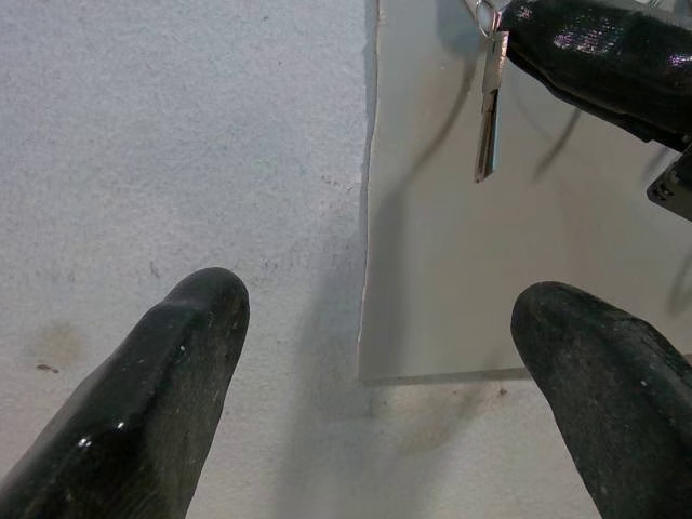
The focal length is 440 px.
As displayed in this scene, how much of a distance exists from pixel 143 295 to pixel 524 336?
16.0 cm

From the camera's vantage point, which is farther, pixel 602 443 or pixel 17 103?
pixel 17 103

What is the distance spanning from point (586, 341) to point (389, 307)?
148 mm

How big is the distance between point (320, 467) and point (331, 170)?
165 millimetres

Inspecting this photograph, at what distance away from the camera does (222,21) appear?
0.543 feet

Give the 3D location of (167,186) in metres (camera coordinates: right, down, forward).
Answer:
(-0.075, -0.030, 0.180)

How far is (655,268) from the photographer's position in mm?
246

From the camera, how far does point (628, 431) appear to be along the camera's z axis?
0.07 metres

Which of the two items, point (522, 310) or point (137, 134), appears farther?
point (137, 134)

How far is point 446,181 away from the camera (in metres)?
0.21

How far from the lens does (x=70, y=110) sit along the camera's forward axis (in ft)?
0.54

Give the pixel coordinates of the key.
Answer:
[489,108]

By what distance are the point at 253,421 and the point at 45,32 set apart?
18.8 cm

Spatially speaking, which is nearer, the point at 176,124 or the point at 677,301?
the point at 176,124

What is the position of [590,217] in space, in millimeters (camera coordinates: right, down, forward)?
(125, -21, 227)

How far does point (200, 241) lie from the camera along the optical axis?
0.19m

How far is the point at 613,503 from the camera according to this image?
0.231 ft

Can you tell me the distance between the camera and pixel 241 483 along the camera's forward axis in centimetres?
23.8
